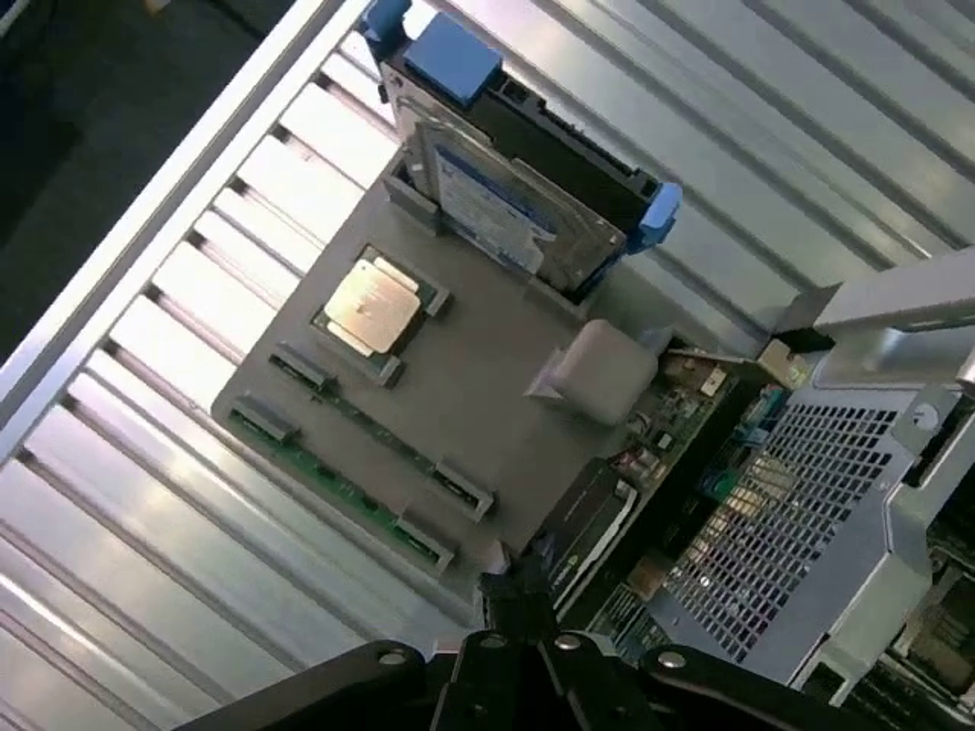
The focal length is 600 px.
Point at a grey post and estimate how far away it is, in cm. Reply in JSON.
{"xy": [604, 375], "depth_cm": 20.7}
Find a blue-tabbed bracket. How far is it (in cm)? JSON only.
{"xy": [456, 61], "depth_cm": 19.3}
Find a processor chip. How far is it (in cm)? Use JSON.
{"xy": [374, 305], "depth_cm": 32.8}
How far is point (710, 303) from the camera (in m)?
0.355
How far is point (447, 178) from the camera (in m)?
0.261
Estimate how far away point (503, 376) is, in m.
0.343
